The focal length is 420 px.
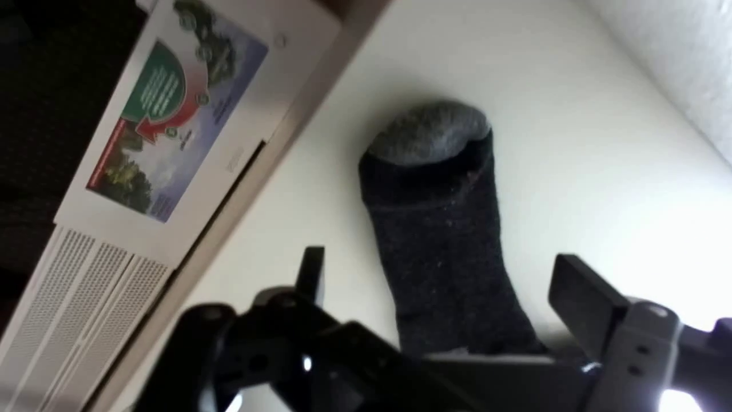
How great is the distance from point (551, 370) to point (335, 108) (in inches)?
5.77

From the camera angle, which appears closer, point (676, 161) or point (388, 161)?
point (388, 161)

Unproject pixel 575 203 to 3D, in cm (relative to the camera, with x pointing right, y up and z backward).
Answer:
(12.4, 0.3, -25.0)

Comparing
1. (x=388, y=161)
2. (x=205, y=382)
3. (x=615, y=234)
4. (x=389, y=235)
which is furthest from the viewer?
(x=615, y=234)

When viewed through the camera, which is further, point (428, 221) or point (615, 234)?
point (615, 234)

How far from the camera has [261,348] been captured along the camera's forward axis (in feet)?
0.369

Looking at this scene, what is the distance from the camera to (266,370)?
0.115 metres

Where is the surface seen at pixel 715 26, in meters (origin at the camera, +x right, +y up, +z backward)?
(0.157, 0.082, -0.189)

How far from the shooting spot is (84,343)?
0.485 meters

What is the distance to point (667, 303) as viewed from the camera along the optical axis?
31.3 cm

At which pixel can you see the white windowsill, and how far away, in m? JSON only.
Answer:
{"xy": [549, 143], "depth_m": 0.225}

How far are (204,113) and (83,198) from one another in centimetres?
14.6

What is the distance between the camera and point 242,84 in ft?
1.152

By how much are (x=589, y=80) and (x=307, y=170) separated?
14.7 cm

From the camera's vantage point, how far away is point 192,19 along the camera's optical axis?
321 mm

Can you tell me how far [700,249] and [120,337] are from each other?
56.5 centimetres

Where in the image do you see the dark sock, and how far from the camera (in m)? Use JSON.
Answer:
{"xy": [445, 240], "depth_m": 0.235}

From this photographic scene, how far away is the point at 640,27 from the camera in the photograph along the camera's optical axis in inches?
7.46

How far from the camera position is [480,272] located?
0.252m
